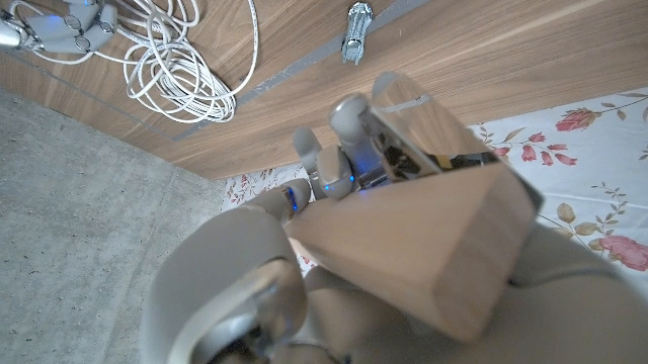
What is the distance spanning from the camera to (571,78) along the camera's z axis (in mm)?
326

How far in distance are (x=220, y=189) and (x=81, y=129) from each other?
0.465 metres

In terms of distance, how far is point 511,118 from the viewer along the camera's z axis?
0.406 metres

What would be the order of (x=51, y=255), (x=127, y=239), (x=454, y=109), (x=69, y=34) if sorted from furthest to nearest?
(x=127, y=239) → (x=51, y=255) → (x=454, y=109) → (x=69, y=34)

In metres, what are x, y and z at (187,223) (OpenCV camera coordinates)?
(-0.542, 0.138, 0.932)

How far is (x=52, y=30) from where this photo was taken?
0.254 metres

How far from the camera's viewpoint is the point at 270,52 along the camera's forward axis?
0.365 m

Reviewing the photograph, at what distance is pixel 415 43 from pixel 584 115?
28.7 centimetres

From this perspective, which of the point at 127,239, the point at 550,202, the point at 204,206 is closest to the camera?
the point at 550,202

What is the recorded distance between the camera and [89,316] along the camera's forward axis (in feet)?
2.255

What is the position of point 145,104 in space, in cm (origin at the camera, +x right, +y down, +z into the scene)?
(-42.3, -18.6, 54.9)

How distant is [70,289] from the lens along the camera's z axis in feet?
2.169

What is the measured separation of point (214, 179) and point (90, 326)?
0.574 metres

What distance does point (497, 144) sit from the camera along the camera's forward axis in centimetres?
40.6

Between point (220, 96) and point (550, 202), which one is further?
point (220, 96)

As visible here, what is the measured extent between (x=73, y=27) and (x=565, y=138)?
683 millimetres

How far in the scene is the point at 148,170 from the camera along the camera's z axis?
0.838 metres

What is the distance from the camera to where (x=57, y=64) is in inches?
18.67

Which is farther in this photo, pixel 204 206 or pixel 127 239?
pixel 204 206

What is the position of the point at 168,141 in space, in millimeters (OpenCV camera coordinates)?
(-484, -138, 725)

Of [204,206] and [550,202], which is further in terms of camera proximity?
[204,206]

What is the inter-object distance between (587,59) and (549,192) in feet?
0.553

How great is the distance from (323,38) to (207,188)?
2.854ft
